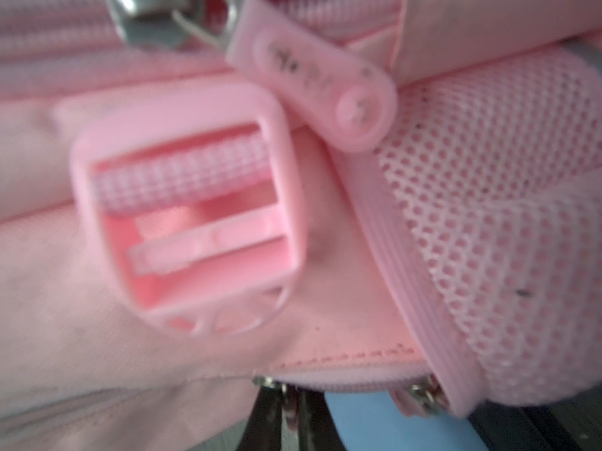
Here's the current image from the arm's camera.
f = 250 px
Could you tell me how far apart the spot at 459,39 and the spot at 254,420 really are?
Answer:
9.9 cm.
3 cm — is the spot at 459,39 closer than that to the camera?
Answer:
No.
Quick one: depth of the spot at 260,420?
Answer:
6.7 cm.
